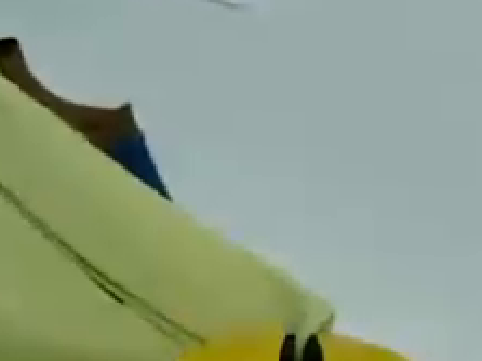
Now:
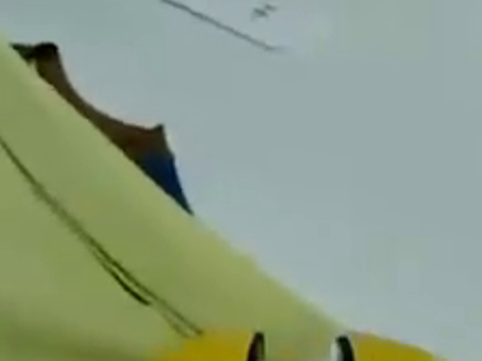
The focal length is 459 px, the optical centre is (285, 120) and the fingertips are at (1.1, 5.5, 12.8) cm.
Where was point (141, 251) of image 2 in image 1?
[115, 248]
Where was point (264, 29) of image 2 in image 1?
out of view
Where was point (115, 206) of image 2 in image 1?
[86, 201]
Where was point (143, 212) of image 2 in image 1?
[115, 203]
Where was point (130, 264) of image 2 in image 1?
[104, 263]
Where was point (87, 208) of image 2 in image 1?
[58, 211]
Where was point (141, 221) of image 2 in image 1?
[114, 213]
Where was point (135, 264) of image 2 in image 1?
[108, 262]
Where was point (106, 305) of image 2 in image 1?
[84, 309]
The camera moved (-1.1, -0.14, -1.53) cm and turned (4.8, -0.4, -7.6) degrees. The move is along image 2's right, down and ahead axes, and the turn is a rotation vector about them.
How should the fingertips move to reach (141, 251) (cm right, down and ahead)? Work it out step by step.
In image 1: (115, 248)
Lens distortion: too large to triangulate
Estimated depth ~ 16.3 cm
Right of the camera ~ -5.4 cm
Down from the camera ~ 5.0 cm
Offset = (right, down, depth) - fingertips = (-5.4, 5.0, 16.3) - (1.1, 5.5, 12.8) = (-6.5, -0.5, 3.5) cm
Is that point where the fingertips would close? no
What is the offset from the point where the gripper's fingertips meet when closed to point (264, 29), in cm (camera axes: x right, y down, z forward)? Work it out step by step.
In image 1: out of view, so can't triangulate
Estimated depth ~ 30.9 cm
Right of the camera ~ -1.4 cm
Down from the camera ~ -6.3 cm
Offset = (right, down, depth) - fingertips = (-1.4, -6.3, 30.9) - (1.1, 5.5, 12.8) = (-2.5, -11.8, 18.1) cm
Is that point where the fingertips would close? no
